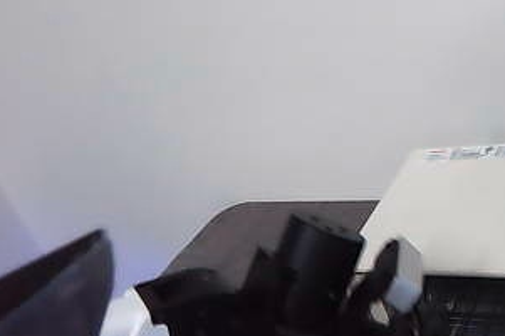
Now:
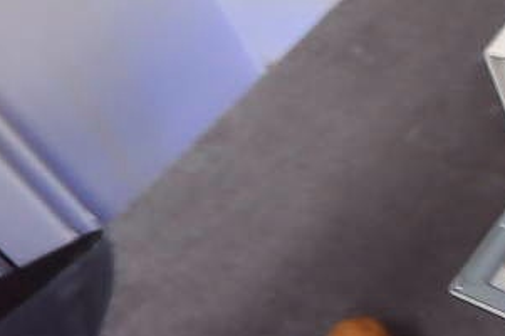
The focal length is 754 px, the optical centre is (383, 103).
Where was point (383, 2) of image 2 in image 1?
[232, 242]
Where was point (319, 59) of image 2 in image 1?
hidden
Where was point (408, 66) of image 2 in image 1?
hidden
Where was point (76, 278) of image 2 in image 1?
on the gripper
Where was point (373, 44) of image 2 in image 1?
hidden
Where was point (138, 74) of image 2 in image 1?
out of view
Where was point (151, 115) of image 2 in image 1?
out of view
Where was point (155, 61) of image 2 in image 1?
out of view
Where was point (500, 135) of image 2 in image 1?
out of view
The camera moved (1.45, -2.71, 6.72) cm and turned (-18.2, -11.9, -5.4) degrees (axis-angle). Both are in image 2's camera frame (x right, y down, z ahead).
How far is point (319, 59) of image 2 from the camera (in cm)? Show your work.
Same point in image 1: hidden, so can't triangulate
Estimated depth ≈ 112.9 cm
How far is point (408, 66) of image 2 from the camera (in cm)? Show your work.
Same point in image 1: hidden, so can't triangulate
Estimated depth ≈ 103.3 cm
